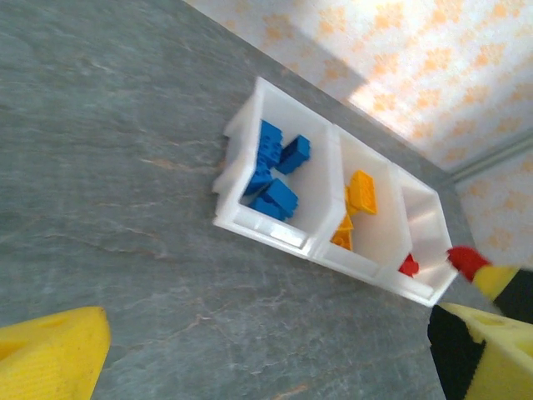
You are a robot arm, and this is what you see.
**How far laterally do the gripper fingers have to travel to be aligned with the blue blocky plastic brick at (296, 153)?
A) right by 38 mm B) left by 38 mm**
A

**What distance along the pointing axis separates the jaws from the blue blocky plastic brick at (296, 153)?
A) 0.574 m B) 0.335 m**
B

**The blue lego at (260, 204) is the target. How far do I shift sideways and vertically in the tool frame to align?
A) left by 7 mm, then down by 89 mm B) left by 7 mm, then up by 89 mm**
A

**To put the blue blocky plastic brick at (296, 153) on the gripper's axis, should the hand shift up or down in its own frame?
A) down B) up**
A

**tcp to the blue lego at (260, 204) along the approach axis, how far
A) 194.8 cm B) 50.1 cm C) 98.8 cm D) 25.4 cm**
D

